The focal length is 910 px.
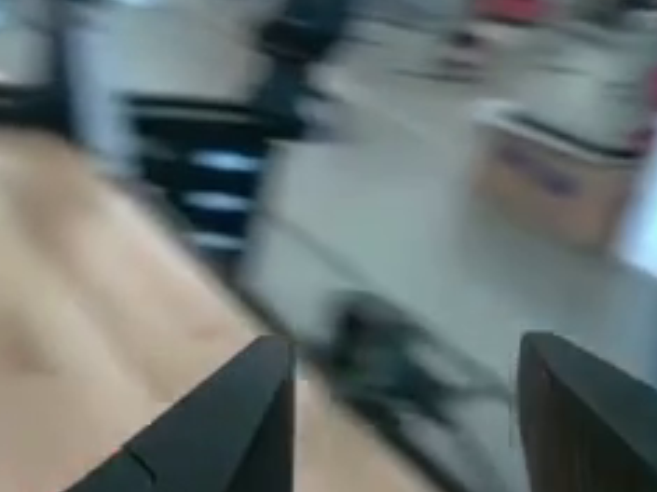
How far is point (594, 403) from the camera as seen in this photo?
8.5 cm

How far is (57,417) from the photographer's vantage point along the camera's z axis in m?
0.42

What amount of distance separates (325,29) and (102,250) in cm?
40.5

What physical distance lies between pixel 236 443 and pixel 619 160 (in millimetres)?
3544

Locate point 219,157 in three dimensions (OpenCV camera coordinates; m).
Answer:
(-0.107, -0.088, 0.897)

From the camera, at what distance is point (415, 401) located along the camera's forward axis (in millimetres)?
474

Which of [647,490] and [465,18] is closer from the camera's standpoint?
[647,490]

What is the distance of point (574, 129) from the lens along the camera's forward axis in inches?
145.80

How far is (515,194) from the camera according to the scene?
374.7 cm

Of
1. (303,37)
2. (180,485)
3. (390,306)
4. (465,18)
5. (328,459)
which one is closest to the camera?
(180,485)

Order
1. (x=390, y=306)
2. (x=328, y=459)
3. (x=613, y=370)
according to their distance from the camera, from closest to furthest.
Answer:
(x=613, y=370)
(x=328, y=459)
(x=390, y=306)

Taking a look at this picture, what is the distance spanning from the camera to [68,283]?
540 mm

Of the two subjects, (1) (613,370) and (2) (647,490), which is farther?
(1) (613,370)

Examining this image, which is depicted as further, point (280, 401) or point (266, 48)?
point (266, 48)

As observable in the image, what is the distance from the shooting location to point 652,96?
361.7 cm

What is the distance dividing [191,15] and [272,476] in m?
5.22

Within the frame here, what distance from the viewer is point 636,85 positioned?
3826mm

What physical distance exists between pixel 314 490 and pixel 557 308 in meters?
2.68

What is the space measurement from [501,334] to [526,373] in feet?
8.74

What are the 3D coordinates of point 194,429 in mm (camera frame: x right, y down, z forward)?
(-12, 16, 79)

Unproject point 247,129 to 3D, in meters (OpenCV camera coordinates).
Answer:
(-0.080, -0.116, 0.902)

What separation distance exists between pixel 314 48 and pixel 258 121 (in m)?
0.09

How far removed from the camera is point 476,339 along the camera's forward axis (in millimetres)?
2623
